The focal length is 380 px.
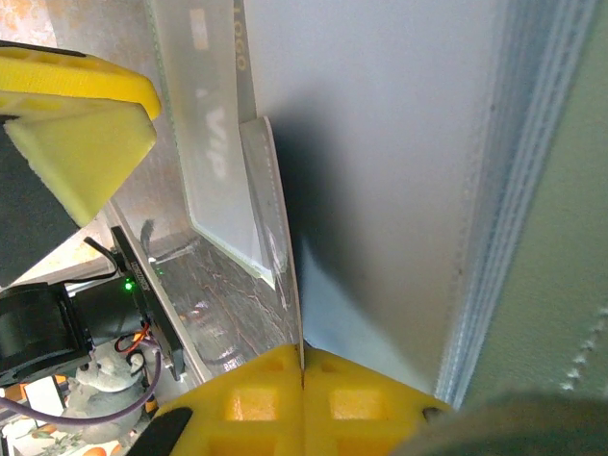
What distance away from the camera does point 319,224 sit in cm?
10.3

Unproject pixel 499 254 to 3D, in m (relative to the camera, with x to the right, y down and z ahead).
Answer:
(0.033, 0.004, 0.062)

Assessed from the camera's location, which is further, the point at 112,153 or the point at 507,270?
the point at 112,153

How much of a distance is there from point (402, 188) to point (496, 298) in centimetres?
2.7

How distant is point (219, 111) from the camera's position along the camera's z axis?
0.431 feet

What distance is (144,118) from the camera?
0.407 feet

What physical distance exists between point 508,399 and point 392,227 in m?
0.039

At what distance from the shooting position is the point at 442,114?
0.206 ft

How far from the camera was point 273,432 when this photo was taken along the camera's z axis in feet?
0.189

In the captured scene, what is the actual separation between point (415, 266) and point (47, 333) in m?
0.381

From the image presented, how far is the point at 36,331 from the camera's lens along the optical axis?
0.341 m

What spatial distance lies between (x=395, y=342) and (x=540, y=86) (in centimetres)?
6.4

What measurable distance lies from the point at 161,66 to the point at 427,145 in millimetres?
145

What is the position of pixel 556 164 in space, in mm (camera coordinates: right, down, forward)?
(35, -9, 51)

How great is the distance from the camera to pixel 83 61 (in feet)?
0.495

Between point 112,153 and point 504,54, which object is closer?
point 504,54

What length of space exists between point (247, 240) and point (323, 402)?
3.43 inches

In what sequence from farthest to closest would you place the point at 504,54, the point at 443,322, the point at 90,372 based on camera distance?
1. the point at 90,372
2. the point at 443,322
3. the point at 504,54

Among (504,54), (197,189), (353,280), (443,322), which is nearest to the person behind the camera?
(504,54)

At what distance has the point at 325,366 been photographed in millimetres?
81

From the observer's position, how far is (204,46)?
0.415ft

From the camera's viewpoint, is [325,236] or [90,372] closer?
[325,236]

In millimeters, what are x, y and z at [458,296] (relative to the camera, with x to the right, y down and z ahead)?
(30, 13, 72)
